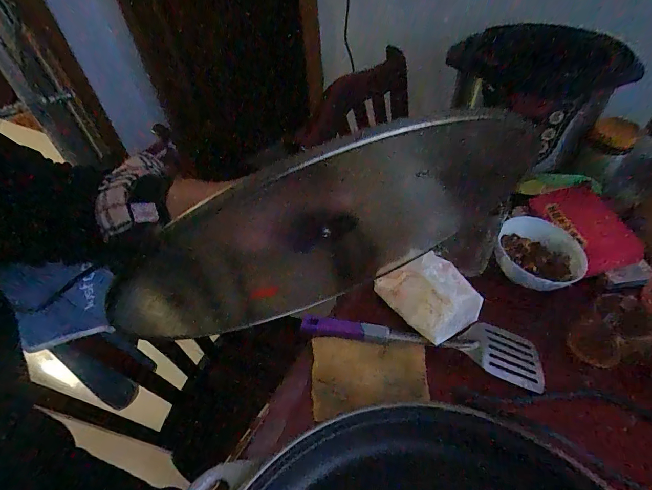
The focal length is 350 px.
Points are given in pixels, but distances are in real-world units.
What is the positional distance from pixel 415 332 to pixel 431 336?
0.076ft

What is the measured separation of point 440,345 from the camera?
46.5cm

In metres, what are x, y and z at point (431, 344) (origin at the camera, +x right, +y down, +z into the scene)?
(0.141, 0.132, 0.467)

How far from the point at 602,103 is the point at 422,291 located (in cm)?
29.6

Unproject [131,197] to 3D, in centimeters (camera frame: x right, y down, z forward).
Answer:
(-17.4, -4.3, 31.2)

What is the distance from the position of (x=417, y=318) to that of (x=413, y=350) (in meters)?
0.044

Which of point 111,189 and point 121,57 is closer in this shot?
point 121,57

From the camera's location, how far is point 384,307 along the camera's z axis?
21.53 inches

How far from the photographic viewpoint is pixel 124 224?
1.070 ft

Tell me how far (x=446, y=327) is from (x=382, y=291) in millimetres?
108

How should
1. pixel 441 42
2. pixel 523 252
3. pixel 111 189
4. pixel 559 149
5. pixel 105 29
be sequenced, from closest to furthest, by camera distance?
pixel 441 42 < pixel 105 29 < pixel 111 189 < pixel 559 149 < pixel 523 252

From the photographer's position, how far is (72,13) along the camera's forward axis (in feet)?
0.748

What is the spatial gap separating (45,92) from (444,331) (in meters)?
0.482

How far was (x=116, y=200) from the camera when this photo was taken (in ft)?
1.026

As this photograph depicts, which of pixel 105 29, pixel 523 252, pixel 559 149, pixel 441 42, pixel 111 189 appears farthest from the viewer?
pixel 523 252

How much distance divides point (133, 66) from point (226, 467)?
12.89 inches

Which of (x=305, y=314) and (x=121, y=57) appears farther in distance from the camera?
(x=305, y=314)

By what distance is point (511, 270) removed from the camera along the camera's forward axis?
1.693 ft

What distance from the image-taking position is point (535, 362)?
46.5cm

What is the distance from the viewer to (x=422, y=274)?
47.8 centimetres

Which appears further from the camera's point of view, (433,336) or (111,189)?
(433,336)

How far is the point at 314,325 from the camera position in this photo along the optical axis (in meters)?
0.487

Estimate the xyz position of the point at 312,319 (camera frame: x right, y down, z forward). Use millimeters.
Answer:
(-19, 104, 490)
